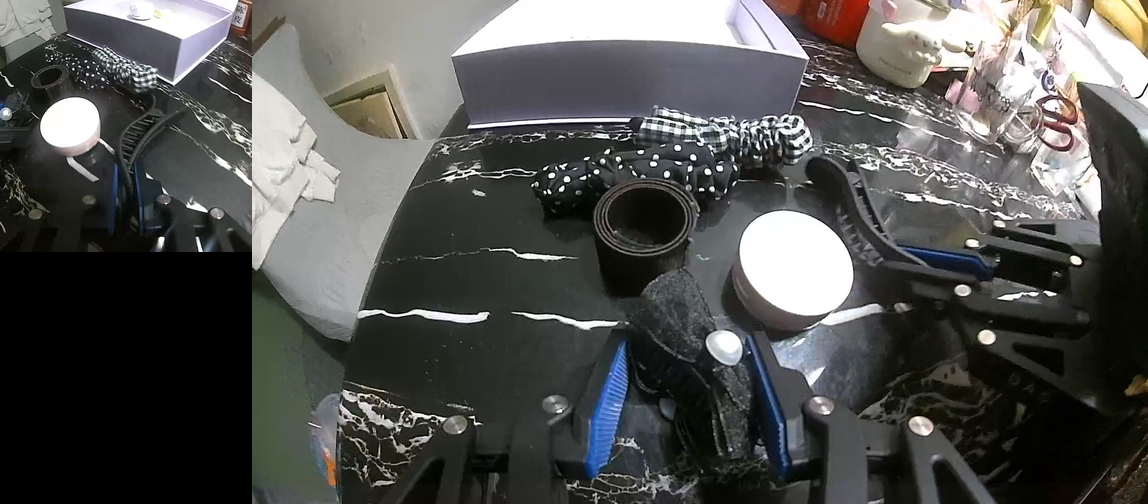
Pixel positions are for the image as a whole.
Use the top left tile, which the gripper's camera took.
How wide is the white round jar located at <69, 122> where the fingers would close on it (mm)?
Something like 49 millimetres.

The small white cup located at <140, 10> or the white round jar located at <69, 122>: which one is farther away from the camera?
The more distant is the small white cup.

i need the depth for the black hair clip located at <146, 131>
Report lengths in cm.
Close to 14.5 centimetres.

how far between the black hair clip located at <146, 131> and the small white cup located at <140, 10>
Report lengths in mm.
The distance is about 269 millimetres.

